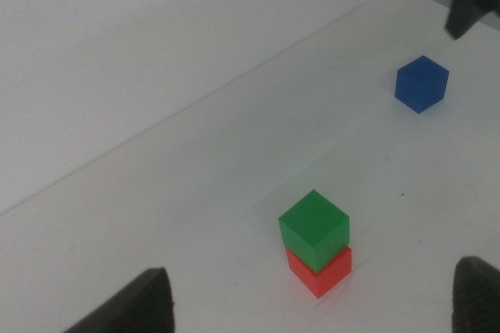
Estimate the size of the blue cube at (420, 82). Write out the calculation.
Physical span ~ 7.6 cm
Edge pixels: (400, 68), (442, 98)
Span in the image = sqrt((442 - 400)**2 + (98 - 68)**2) = 52 px
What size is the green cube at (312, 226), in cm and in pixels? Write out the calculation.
Physical span ~ 7.0 cm
Edge pixels: (292, 206), (338, 253)
Span in the image = sqrt((338 - 292)**2 + (253 - 206)**2) = 66 px
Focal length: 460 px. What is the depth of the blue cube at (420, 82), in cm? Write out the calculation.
Depth = focal length * physical span / span in the image = 460 * 7.6 / 52 = 67.2 cm
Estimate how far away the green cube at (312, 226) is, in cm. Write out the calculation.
Depth = focal length * physical span / span in the image = 460 * 7.0 / 66 = 48.8 cm
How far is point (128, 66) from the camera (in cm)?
62.9
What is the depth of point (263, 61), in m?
0.793
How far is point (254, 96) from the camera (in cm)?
76.0
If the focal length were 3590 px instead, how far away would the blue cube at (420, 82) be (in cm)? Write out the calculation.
Depth = focal length * physical span / span in the image = 3590 * 7.6 / 52 = 524.7 cm
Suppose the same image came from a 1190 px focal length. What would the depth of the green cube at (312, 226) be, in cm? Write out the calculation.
Depth = focal length * physical span / span in the image = 1190 * 7.0 / 66 = 126.2 cm
